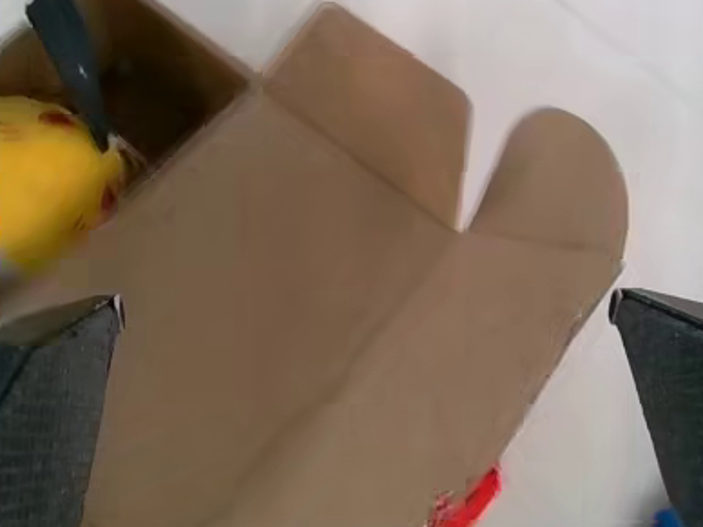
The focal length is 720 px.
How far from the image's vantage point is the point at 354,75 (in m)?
0.243

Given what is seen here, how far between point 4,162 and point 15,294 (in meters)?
0.041

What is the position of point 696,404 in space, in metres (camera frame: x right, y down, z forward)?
(0.039, 0.016, 0.081)

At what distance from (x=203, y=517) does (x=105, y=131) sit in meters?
0.132

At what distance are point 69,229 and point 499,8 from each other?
0.238 meters

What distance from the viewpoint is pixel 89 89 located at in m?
0.236

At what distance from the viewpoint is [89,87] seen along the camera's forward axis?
0.236m

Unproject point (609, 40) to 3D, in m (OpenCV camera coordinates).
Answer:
(0.126, -0.109, 0.351)

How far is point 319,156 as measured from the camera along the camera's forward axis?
0.251 metres

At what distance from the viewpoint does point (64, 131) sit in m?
0.234

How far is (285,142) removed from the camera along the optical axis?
0.818 feet

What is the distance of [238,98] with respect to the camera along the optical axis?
0.822 feet

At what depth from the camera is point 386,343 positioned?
0.224m

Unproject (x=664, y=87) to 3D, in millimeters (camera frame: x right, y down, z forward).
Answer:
(147, -83, 339)

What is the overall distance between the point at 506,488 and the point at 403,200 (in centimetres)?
10.6

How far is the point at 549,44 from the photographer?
0.347 meters

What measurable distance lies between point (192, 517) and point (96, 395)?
0.378 ft
